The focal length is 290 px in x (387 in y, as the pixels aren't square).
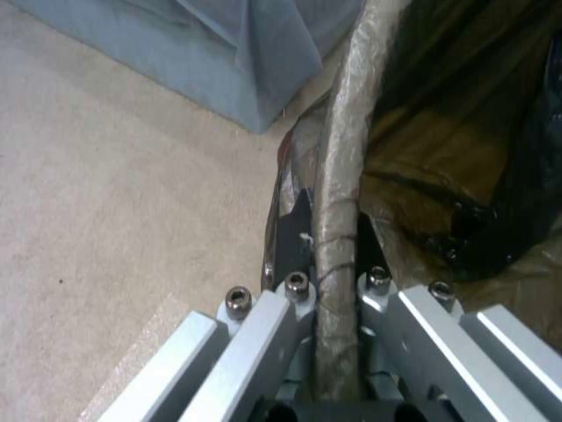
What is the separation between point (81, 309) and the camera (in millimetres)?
492

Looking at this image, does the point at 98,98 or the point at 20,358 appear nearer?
the point at 20,358

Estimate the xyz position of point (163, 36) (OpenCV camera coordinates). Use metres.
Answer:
(-0.278, -0.323, 0.683)

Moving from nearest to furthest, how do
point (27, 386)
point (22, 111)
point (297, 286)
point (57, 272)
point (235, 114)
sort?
point (297, 286) < point (27, 386) < point (57, 272) < point (235, 114) < point (22, 111)

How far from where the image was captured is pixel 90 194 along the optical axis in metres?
0.625

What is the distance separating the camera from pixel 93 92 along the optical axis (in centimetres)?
82.0

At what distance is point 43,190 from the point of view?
2.092ft

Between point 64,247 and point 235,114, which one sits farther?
point 235,114

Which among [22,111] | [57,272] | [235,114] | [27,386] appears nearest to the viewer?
[27,386]

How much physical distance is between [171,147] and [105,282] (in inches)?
10.89

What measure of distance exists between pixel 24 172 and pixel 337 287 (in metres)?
0.848

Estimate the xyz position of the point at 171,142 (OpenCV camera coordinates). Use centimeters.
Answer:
(-26.2, -13.5, 69.5)

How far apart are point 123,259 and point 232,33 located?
1.227ft

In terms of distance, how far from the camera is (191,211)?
588 millimetres

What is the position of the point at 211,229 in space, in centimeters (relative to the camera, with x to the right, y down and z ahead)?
(-13.3, 1.8, 56.2)

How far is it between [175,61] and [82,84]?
1.153 ft

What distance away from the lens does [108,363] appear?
0.445 meters

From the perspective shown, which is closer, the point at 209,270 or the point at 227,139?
the point at 209,270

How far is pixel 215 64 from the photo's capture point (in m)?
0.628

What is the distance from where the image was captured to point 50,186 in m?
0.645

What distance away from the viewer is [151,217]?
0.585m

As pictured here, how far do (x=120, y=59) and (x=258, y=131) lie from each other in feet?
1.697

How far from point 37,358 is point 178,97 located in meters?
0.539
